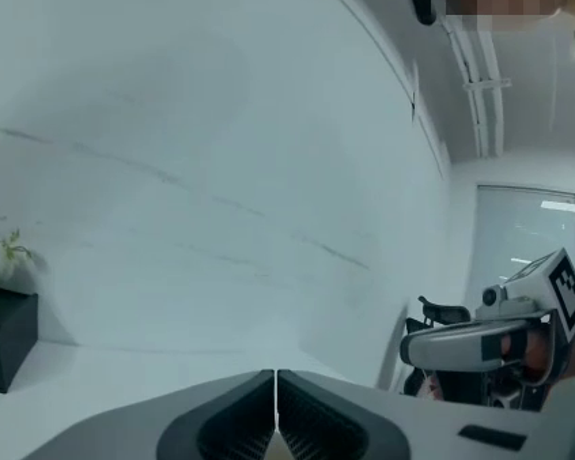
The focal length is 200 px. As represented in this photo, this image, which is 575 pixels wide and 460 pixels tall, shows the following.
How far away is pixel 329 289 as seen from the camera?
24.27 inches

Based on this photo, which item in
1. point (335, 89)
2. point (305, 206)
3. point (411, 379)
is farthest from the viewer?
point (411, 379)

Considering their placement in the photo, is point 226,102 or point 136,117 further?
point 226,102

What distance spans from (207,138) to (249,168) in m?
0.103

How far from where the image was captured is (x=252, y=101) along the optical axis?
0.431 metres

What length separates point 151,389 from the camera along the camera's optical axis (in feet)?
0.904

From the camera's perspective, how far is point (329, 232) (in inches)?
23.71

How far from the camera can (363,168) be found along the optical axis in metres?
0.724

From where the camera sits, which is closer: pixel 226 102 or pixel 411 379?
pixel 226 102

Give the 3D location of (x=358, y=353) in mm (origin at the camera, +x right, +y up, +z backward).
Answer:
(331, -543, -795)

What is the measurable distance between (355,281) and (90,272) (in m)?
0.747

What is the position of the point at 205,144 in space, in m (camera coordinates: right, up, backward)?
(-0.149, 0.164, -0.368)

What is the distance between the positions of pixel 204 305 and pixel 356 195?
1.912ft

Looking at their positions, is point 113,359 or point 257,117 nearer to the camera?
point 113,359

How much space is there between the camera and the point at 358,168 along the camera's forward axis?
0.699 meters

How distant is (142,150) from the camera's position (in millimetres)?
295

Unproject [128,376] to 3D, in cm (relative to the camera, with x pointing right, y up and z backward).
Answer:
(-29.6, -25.6, -25.2)

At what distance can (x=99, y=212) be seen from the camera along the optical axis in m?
0.253

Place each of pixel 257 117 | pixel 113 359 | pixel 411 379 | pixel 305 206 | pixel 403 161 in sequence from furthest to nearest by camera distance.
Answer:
pixel 411 379
pixel 403 161
pixel 305 206
pixel 257 117
pixel 113 359

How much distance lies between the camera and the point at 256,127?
438mm

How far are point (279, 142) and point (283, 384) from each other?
0.488 meters

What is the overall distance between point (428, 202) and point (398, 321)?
86.2cm
